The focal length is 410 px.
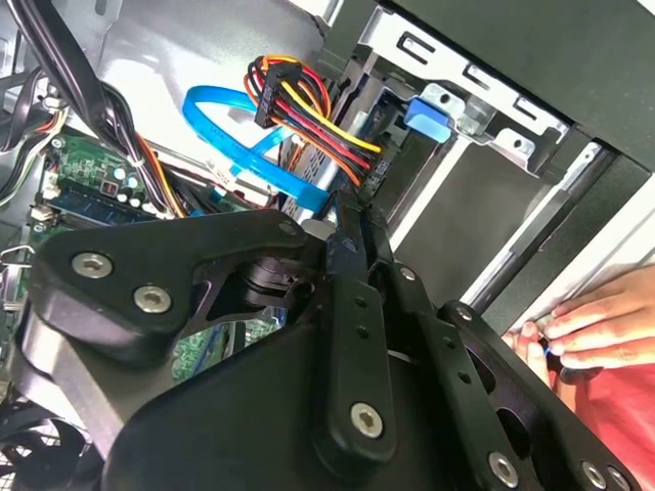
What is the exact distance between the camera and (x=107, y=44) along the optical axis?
10.41 inches

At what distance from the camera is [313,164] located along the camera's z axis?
199 mm

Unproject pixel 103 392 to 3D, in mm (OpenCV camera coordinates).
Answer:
(-36, 24, 65)

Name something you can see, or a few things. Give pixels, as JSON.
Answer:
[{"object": "blue data cable", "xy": [229, 132]}]

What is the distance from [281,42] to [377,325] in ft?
0.806

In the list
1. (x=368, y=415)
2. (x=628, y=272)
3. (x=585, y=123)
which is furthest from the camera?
(x=628, y=272)

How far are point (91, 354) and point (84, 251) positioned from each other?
0.062 feet

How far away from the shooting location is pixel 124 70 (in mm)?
273

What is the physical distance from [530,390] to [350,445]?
6.1cm

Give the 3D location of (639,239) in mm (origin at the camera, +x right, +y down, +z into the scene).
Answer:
(308, -3, 394)

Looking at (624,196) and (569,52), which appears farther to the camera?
(624,196)

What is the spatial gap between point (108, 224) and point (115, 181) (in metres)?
0.034

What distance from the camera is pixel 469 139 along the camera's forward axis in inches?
6.12

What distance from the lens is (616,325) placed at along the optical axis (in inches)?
14.67

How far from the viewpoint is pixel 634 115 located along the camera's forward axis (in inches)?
5.48

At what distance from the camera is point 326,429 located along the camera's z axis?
6.3 cm

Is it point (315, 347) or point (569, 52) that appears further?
point (569, 52)

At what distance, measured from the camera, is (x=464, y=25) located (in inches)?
4.69
